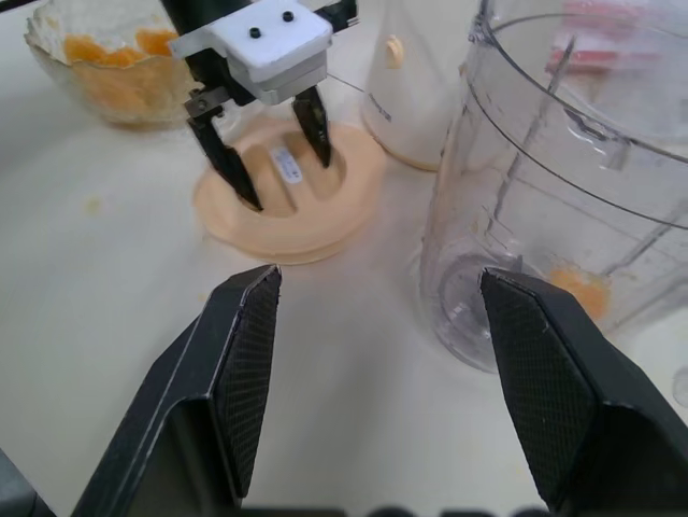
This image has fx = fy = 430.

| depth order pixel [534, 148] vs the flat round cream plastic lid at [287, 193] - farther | flat round cream plastic lid at [287, 193] |
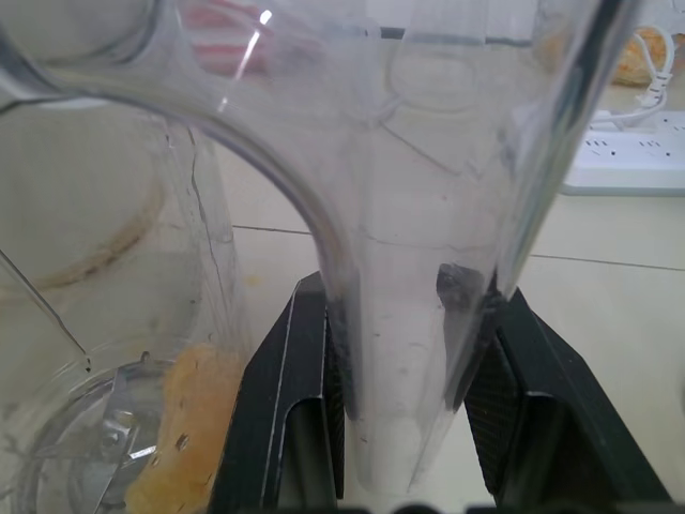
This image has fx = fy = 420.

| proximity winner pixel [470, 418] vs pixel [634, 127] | pixel [470, 418] |
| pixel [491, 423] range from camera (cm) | 7 |
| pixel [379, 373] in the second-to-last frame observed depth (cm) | 25 |
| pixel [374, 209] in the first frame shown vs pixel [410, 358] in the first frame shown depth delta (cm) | 7 |
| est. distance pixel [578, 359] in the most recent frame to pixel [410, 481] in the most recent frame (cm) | 6 |
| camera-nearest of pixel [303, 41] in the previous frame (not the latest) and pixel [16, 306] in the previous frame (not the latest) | pixel [303, 41] in the previous frame (not the latest) |
